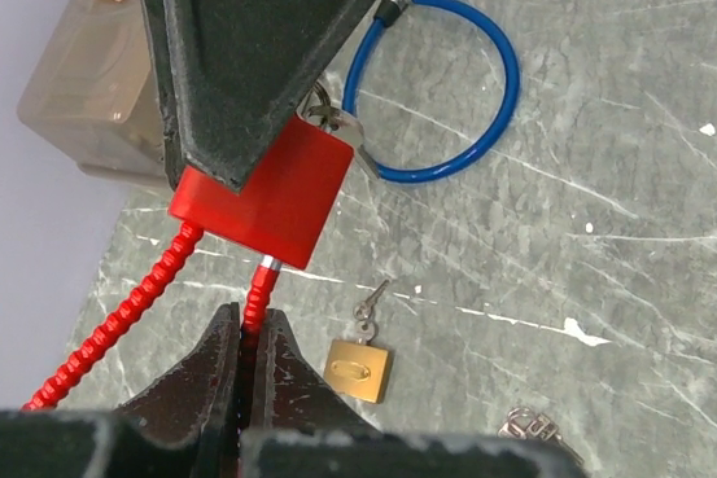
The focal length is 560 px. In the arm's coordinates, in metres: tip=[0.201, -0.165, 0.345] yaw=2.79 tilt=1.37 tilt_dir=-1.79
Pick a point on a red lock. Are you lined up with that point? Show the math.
Red lock: at (269, 218)
Spot straight below the gripper: (530, 447)
Gap right in the image: about 0.019 m (measured parallel to the ground, though from here the point appears left of the landing spot)
Gap up in the image: about 0.014 m
Image right, in the arm's axes = (cos(yaw), sin(yaw)) = (cos(2.79), sin(2.79)) = (-0.939, 0.344)
Image up, in the arm's axes = (-sin(yaw), cos(yaw)) = (-0.344, -0.939)
Move = gap right * image right + gap up * image up = 0.019 * (-0.939, 0.344) + 0.014 * (-0.344, -0.939) = (-0.023, -0.007) m
New position = tip + move = (0.201, -0.165) + (-0.023, -0.007) = (0.178, -0.172) m
Distance to move = sqrt((-0.023)^2 + (-0.007)^2) = 0.024 m
Lined up (within 0.02 m)? 0.024 >= 0.02, so no
